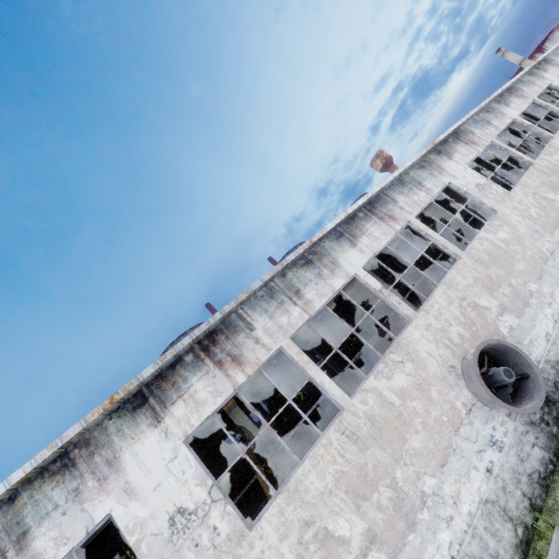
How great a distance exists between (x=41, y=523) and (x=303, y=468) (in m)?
6.08

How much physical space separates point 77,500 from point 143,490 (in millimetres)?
1454

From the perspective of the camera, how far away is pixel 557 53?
2531cm

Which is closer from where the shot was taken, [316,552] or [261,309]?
[316,552]

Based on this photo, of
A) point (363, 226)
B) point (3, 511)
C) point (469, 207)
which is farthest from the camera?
point (469, 207)

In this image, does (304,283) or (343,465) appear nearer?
(343,465)

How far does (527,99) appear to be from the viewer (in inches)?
785

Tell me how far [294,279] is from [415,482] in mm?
6830

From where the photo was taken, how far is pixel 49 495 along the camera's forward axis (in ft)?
21.3

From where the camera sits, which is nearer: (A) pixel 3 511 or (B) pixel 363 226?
(A) pixel 3 511

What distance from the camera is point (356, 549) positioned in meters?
6.66

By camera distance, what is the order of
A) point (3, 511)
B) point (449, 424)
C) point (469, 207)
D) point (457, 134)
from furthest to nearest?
point (469, 207)
point (457, 134)
point (449, 424)
point (3, 511)

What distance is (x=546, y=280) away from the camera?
1159cm

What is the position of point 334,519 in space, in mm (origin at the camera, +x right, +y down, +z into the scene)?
(1347, 5918, 6898)

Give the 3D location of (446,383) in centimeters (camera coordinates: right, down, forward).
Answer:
(535, 331, 894)

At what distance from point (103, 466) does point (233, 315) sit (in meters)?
5.01

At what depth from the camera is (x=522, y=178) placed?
15.2 metres

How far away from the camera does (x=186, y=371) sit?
8195 millimetres

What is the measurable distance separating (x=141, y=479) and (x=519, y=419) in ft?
35.9

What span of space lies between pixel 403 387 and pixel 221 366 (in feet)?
18.6

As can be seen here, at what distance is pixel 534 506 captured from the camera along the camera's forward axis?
7.54m

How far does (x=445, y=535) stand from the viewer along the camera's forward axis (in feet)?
22.9

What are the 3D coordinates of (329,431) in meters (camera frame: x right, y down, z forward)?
(1.41, 4.26, 7.86)
